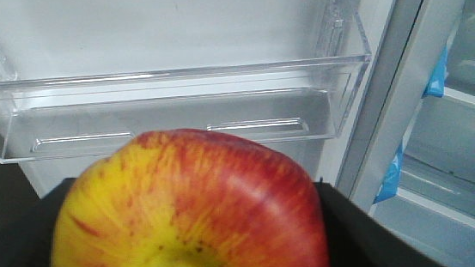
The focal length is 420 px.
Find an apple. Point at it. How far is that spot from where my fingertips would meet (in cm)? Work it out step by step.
Where the fingertips would meet: at (201, 211), depth ≈ 12.0 cm
Apple: at (208, 203), depth ≈ 8.9 cm
Forward = object depth - fingertip depth = 8.9 - 12.0 = -3.1 cm
Right of the fingertips ≈ 0.1 cm
Down from the fingertips ≈ -0.9 cm
Total distance = √(forward² + right² + down²) = √((-3.1)² + 0.1² + (-0.9)²) = 3.2 cm
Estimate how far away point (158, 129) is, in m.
0.355
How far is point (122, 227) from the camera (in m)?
0.086
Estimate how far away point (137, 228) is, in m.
0.088
